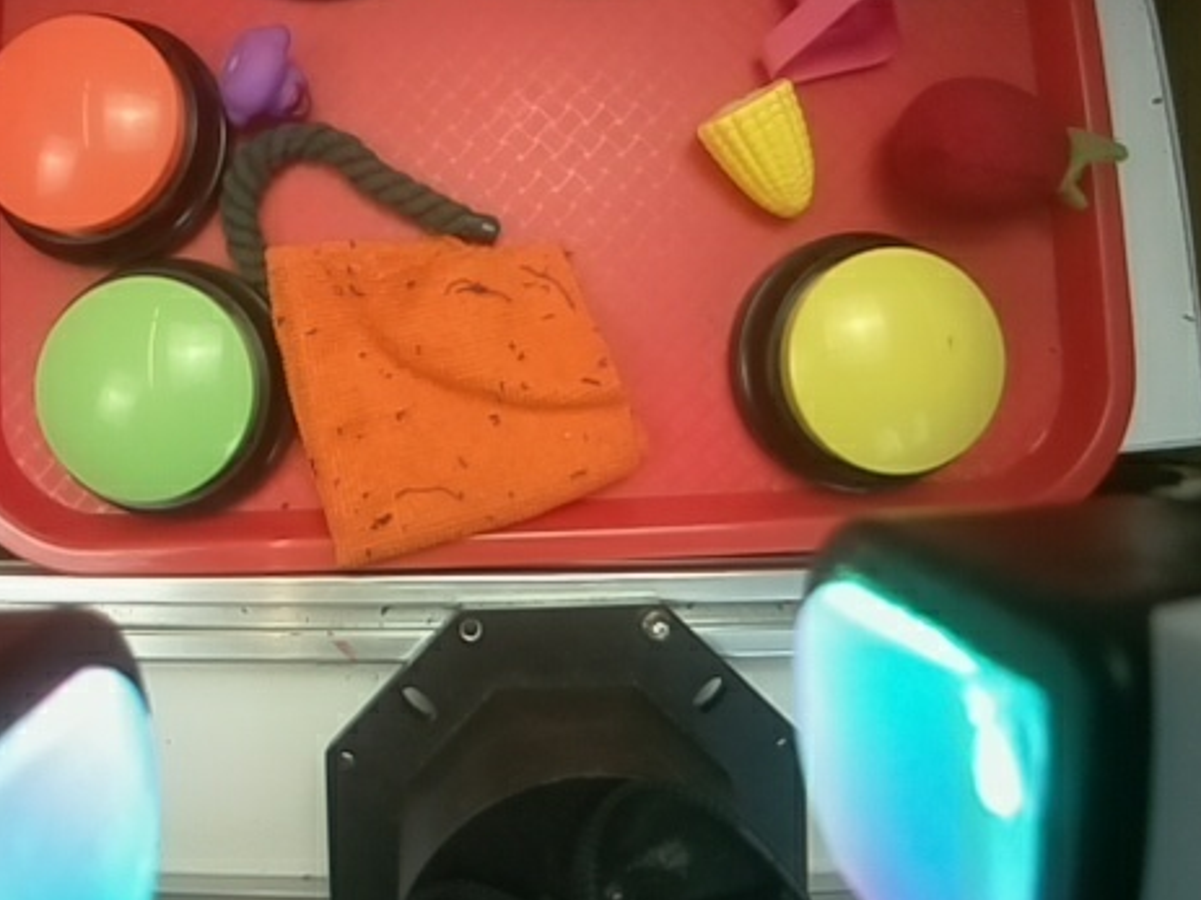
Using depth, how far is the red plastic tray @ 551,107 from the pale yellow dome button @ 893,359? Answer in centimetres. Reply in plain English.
The distance is about 14.1cm.

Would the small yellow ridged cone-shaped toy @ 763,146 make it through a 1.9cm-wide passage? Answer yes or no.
No.

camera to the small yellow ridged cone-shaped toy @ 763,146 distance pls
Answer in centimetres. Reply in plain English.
Around 27.7cm.

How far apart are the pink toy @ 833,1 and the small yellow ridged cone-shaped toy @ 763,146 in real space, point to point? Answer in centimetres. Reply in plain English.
Roughly 5.0cm in a straight line.

